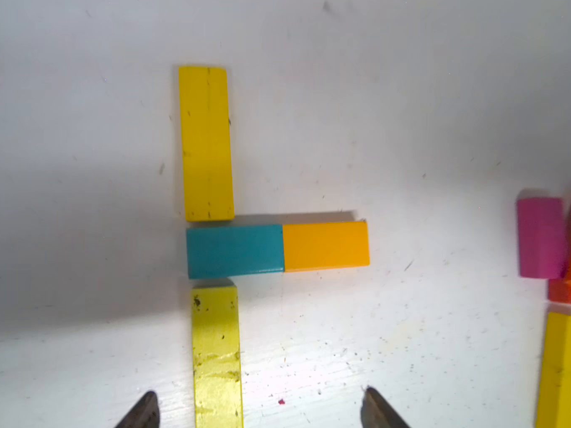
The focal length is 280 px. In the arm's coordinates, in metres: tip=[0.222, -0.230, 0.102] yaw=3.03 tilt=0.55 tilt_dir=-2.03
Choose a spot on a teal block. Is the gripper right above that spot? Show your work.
Teal block: pixel (227, 251)
Going straight down, the gripper lands at: (230, 337)
Gap right in the image ~ -0.002 m
Gap up in the image ~ 0.048 m
Image right, in the arm's axes = (cos(yaw), sin(yaw)) = (cos(3.03), sin(3.03)) = (-0.994, 0.111)
Image up, in the arm's axes = (-sin(yaw), cos(yaw)) = (-0.111, -0.994)
Move = gap right * image right + gap up * image up = -0.002 * (-0.994, 0.111) + 0.048 * (-0.111, -0.994) = (-0.003, -0.048) m
New position = tip + move = (0.222, -0.230) + (-0.003, -0.048) = (0.219, -0.278) m
Distance to move = sqrt((-0.003)**2 + (-0.048)**2) = 0.048 m
Lined up (within 0.02 m)? 0.048 >= 0.02, so no
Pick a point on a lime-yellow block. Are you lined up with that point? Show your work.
Lime-yellow block: pixel (562, 413)
Going straight down, the gripper lands at: (230, 337)
Gap right in the image ~ 0.253 m
Gap up in the image ~ -0.067 m
Image right, in the arm's axes = (cos(yaw), sin(yaw)) = (cos(3.03), sin(3.03)) = (-0.994, 0.111)
Image up, in the arm's axes = (-sin(yaw), cos(yaw)) = (-0.111, -0.994)
Move = gap right * image right + gap up * image up = 0.253 * (-0.994, 0.111) + (-0.067) * (-0.111, -0.994) = (-0.244, 0.095) m
New position = tip + move = (0.222, -0.230) + (-0.244, 0.095) = (-0.022, -0.135) m
Distance to move = sqrt((-0.244)**2 + 0.095**2) = 0.262 m
Lined up (within 0.02 m)? 0.262 >= 0.02, so no
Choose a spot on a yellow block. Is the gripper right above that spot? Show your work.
Yellow block: pixel (202, 82)
Going straight down, the gripper lands at: (230, 337)
Gap right in the image ~ -0.018 m
Gap up in the image ~ 0.146 m
Image right, in the arm's axes = (cos(yaw), sin(yaw)) = (cos(3.03), sin(3.03)) = (-0.994, 0.111)
Image up, in the arm's axes = (-sin(yaw), cos(yaw)) = (-0.111, -0.994)
Move = gap right * image right + gap up * image up = -0.018 * (-0.994, 0.111) + 0.146 * (-0.111, -0.994) = (0.002, -0.147) m
New position = tip + move = (0.222, -0.230) + (0.002, -0.147) = (0.224, -0.377) m
Distance to move = sqrt(0.002**2 + (-0.147)**2) = 0.147 m
Lined up (within 0.02 m)? 0.147 >= 0.02, so no
